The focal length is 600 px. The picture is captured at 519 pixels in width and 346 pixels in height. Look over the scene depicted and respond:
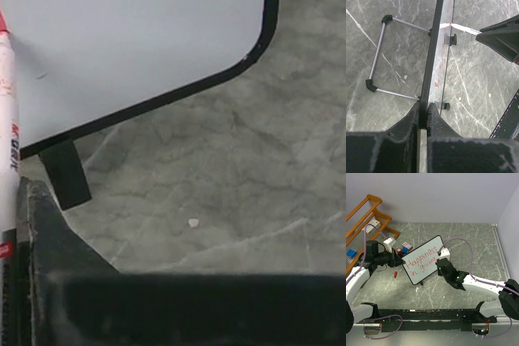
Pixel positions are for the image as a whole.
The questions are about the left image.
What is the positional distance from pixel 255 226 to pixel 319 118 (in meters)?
0.05

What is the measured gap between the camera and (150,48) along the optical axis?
19.4 cm

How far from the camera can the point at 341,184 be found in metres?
0.27

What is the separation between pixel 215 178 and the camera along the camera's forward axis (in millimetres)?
258

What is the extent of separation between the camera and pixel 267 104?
26.6 centimetres

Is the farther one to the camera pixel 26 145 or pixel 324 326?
pixel 26 145

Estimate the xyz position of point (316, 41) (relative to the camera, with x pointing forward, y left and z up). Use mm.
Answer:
(274, -60, 57)

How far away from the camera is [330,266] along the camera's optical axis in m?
0.27

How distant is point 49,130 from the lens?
203 millimetres

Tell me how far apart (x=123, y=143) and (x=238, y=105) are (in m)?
0.05

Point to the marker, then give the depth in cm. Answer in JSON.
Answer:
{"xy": [0, 110], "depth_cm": 15.1}

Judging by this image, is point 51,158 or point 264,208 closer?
point 51,158

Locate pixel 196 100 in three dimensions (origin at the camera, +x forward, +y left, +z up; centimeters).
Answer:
(25.9, -0.9, 3.1)

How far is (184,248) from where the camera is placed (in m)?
0.25

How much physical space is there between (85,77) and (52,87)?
0.01 m

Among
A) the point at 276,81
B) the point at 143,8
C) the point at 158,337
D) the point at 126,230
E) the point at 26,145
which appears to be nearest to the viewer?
the point at 158,337

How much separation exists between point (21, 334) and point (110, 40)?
0.10 meters

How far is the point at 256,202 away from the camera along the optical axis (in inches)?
10.28
